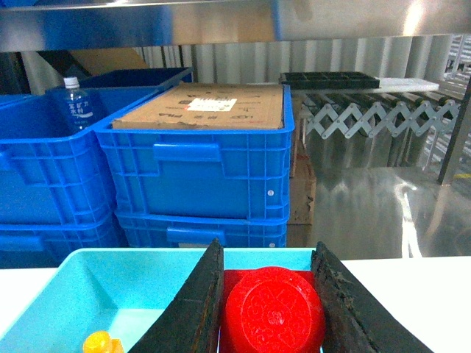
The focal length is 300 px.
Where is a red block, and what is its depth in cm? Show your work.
Location: (272, 313)
Endpoints: (224, 309), (322, 309)
Span in pixels = 322 − 224 = 98 px
True span ≈ 2.7 cm
Distance from the camera = focal length × true span / span in pixels = 300 × 2.7 / 98 = 8.3 cm
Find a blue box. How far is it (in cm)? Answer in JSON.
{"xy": [88, 283], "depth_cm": 37.8}
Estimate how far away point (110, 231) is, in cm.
53.8
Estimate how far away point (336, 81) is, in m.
1.431
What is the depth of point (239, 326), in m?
0.073
